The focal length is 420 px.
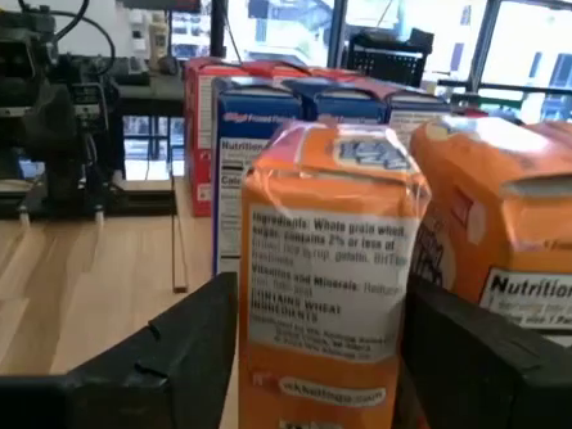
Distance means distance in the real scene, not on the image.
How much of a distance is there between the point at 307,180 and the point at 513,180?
4.6cm

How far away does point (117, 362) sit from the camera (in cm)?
6.1

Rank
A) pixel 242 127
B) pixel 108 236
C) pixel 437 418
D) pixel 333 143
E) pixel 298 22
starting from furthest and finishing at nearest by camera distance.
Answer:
pixel 298 22 > pixel 108 236 > pixel 242 127 > pixel 333 143 > pixel 437 418

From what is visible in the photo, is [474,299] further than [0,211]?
No

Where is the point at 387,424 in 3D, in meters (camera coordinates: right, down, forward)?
(0.025, 0.051, 0.101)

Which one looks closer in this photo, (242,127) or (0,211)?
(242,127)

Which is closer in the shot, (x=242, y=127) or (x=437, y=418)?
(x=437, y=418)

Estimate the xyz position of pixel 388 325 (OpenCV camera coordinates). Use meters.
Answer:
(0.022, 0.024, 0.091)

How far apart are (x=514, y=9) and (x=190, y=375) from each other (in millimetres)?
4801

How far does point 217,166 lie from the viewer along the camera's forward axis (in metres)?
0.207

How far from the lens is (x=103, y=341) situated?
0.415 m

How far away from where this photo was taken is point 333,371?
0.095m

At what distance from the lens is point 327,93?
214 mm

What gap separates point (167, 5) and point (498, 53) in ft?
12.646

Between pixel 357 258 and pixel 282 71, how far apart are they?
0.923 ft

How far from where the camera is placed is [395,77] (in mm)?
2330

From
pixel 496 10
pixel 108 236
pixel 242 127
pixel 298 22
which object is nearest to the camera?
pixel 242 127

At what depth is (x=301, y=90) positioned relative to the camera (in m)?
0.219

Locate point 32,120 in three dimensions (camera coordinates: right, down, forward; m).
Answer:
(-0.252, -0.094, 0.408)

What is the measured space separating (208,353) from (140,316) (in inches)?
16.26

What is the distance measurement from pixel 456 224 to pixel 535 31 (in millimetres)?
4907

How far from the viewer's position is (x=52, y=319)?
1.430 ft

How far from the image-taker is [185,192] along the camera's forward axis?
403 millimetres
